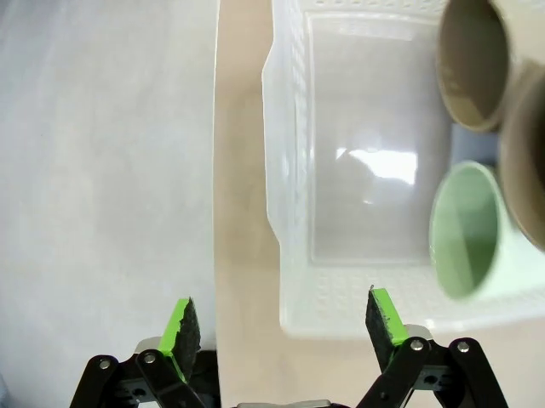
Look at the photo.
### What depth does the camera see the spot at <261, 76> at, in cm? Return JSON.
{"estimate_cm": 20.6}

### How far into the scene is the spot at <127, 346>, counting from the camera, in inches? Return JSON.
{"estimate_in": 55.3}

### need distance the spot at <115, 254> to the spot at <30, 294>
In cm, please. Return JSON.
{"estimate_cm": 90.1}

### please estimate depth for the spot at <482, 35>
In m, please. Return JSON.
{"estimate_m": 0.142}

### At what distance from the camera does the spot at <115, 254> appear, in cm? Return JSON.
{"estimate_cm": 127.8}

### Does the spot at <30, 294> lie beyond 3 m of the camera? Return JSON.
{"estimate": false}

